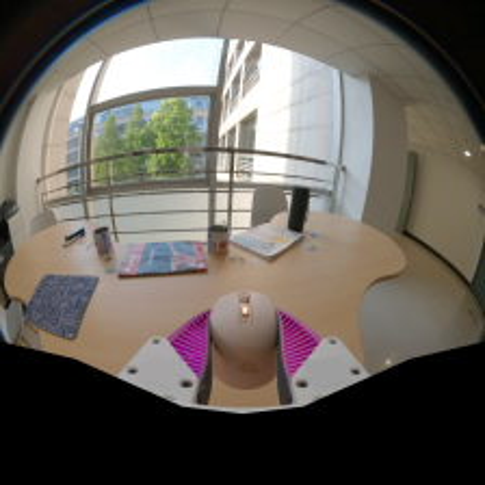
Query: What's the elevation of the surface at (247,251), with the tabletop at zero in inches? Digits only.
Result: 0.0
